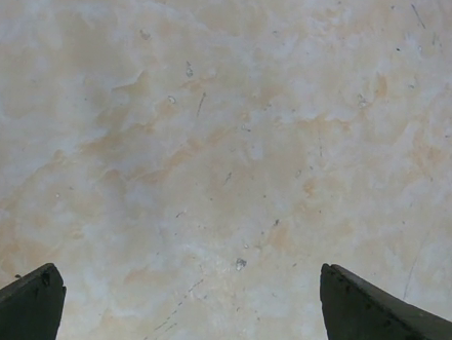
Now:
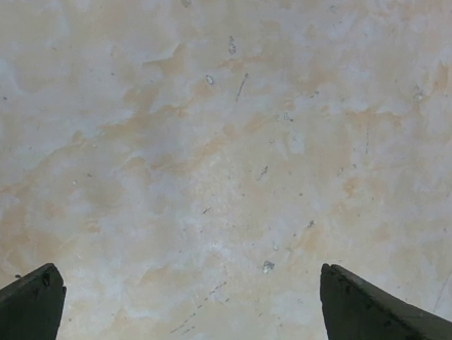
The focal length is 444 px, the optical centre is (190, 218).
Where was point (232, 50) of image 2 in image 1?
[189, 74]
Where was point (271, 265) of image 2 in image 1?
[243, 262]
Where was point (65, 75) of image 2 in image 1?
[44, 103]
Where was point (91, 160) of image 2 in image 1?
[71, 175]
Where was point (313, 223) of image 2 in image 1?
[278, 221]
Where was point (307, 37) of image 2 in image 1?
[255, 58]
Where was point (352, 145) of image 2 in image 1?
[306, 149]
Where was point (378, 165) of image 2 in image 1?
[333, 166]
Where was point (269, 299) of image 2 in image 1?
[244, 294]
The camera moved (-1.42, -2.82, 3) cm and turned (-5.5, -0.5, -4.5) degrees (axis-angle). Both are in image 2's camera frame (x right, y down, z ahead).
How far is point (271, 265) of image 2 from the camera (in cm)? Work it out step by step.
Same point in image 1: (243, 262)
Lens distortion: small
Without the rotation = (243, 262) rotated by (5.5, 0.5, 4.5) degrees = (245, 223)
Shift in y = 223 - 265 = -42 px
Pixels from centre = 223 - 218 = 5 px
Depth = (focal length · move down - pixels from centre · move ahead) / shift = (444 · (-2.82) - 5 · 3) / (-42) = (-1252.08 - 15) / (-42) = -1267.08 / (-42) = 30.2 cm
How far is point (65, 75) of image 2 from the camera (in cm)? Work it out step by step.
Same point in image 1: (44, 103)
Lens distortion: small
Without the rotation = (44, 103) rotated by (5.5, 0.5, 4.5) degrees = (55, 45)
Shift in y = 45 - 75 = -30 px
Pixels from centre = 45 - 218 = -173 px
Depth = (focal length · move down - pixels from centre · move ahead) / shift = (444 · (-2.82) - (-173) · 3) / (-30) = (-1252.08 - (-519)) / (-30) = -733.08 / (-30) = 24.4 cm
